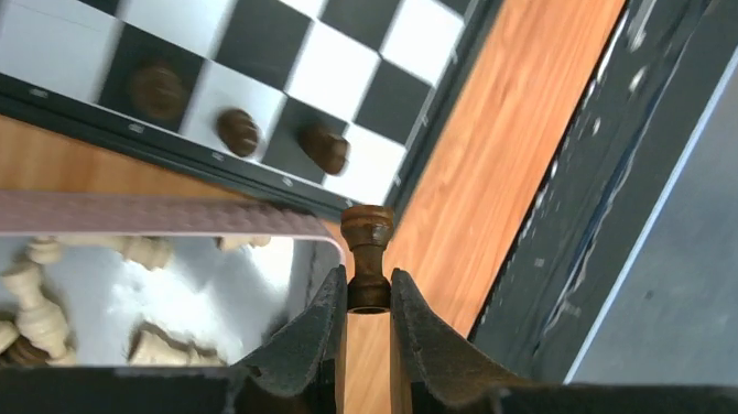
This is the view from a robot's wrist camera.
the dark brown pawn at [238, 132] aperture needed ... 0.016 meters
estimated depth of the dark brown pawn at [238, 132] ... 0.199 meters
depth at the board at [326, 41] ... 0.219 meters
